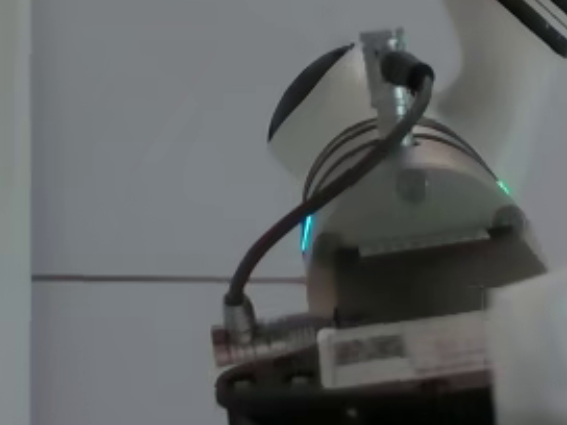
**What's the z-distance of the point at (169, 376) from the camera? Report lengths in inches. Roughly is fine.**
around 32 inches

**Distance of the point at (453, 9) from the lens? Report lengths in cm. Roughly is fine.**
around 44 centimetres

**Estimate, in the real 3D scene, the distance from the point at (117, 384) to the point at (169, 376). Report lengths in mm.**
around 34 millimetres

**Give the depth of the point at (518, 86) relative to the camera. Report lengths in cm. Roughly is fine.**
around 43 centimetres

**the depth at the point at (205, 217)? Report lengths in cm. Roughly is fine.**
around 79 centimetres

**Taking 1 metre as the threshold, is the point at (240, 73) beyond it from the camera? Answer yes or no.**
no

